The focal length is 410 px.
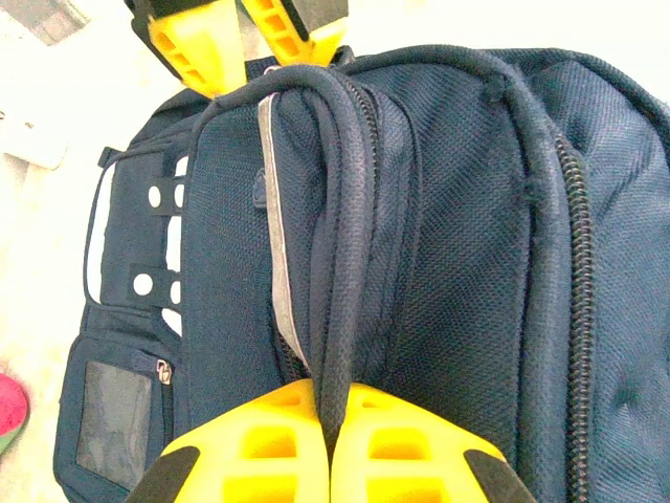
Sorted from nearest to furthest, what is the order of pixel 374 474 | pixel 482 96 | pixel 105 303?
pixel 374 474 < pixel 482 96 < pixel 105 303

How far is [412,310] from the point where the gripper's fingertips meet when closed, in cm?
2.9

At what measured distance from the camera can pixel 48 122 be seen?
0.489 metres

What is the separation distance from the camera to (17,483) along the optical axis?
1.421 ft

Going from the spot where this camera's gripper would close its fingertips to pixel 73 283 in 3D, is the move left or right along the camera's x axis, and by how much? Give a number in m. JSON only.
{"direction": "left", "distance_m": 0.282}

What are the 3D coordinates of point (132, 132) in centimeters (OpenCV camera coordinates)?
(-21.7, -13.6, 45.4)

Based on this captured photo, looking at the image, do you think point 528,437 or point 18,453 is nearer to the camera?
point 528,437

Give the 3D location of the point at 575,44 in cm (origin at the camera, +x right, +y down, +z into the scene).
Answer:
(15.1, -12.9, 24.9)

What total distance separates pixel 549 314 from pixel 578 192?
0.029m

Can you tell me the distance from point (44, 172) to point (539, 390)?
62.6 cm

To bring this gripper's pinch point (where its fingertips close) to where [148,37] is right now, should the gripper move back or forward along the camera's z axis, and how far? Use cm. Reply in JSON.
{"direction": "forward", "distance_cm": 12.7}

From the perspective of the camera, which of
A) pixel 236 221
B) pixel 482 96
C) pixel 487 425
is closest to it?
pixel 487 425

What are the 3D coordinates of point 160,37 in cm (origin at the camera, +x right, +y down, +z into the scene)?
(-9.0, -11.7, 21.9)

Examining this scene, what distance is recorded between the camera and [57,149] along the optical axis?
1.646ft

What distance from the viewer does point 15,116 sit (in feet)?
1.713

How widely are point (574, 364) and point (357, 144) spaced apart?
0.060 meters

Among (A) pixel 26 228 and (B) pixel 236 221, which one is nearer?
(B) pixel 236 221

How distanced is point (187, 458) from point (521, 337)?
6.5 cm

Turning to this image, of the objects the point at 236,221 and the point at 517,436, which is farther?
the point at 236,221

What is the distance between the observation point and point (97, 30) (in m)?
0.536

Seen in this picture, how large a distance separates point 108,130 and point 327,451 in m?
0.516

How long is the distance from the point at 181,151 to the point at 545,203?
239 millimetres

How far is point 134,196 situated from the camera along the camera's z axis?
28.8 centimetres

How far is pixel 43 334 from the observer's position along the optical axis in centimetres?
46.3

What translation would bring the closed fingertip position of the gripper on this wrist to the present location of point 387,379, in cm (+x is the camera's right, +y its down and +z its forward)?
(1.3, -0.4, 0.5)

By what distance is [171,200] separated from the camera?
26.4 centimetres

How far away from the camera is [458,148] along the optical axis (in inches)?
4.00
